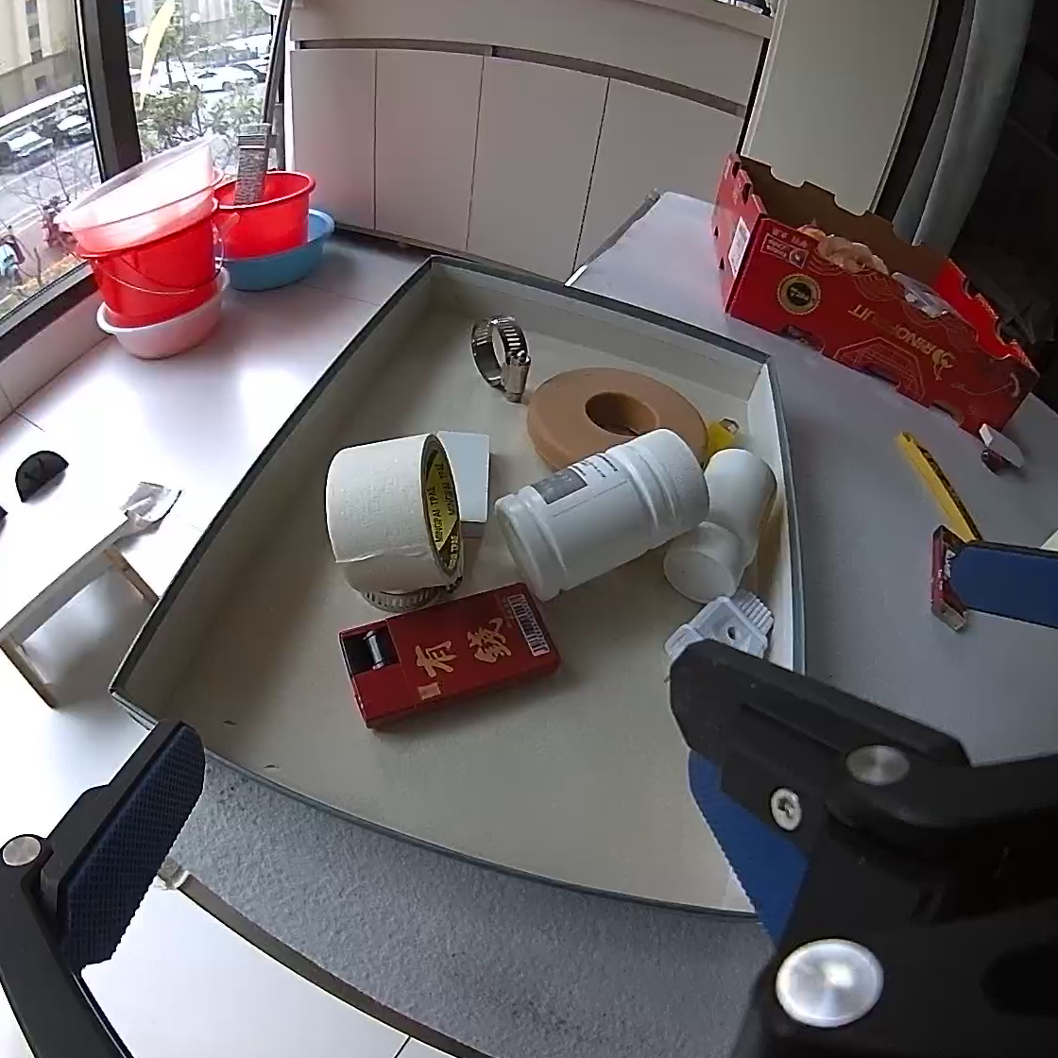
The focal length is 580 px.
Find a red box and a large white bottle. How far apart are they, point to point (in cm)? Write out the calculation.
Red box: pixel (452, 657), depth ~ 18.6 cm
Large white bottle: pixel (603, 511), depth ~ 18.4 cm
Difference across the image ~ 6.8 cm
Depth difference = 18.6 - 18.4 = 0.2 cm
Straight-line distance = sqrt(difference across the image**2 + depth difference**2) = sqrt(6.8**2 + 0.2**2) = 6.8 cm
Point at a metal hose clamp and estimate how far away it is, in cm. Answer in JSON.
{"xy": [499, 350], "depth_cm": 26.6}
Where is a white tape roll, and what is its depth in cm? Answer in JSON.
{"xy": [381, 506], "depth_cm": 16.5}
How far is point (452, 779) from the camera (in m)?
0.175
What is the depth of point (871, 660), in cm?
21.2
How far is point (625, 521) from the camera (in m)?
0.185
